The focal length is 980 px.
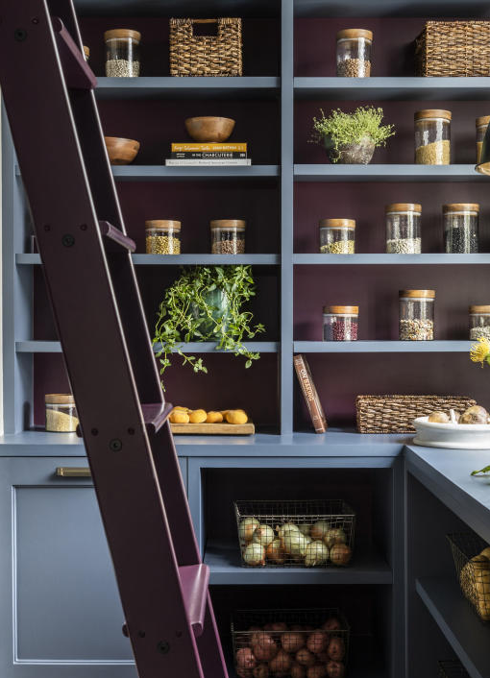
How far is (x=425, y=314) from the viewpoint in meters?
3.33

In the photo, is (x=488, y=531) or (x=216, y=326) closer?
(x=488, y=531)

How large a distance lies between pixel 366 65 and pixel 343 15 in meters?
0.33

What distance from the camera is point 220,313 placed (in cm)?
330

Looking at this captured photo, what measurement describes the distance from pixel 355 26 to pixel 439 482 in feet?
6.08

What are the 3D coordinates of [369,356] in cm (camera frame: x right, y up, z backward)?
(46, -6, -361)

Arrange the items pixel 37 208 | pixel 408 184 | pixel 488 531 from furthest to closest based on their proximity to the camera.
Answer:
pixel 408 184 > pixel 488 531 > pixel 37 208

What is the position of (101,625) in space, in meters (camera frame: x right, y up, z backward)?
(-0.44, -0.88, -3.13)

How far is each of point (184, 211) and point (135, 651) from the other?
2.33 meters

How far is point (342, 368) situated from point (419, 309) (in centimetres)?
43

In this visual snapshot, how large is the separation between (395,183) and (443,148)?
314 millimetres

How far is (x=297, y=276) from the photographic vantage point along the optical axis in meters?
3.61

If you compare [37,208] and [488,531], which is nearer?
[37,208]

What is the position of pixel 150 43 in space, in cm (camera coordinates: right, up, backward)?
(-35, 110, -358)

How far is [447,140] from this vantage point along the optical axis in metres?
3.31

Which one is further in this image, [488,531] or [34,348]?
[34,348]

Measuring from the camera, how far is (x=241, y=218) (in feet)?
11.8

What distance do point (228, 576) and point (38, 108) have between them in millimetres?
2012

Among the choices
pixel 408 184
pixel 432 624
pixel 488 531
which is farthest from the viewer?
pixel 408 184

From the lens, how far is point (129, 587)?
1460 mm

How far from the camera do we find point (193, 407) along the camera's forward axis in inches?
143

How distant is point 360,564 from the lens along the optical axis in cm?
319

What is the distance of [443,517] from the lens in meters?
2.95
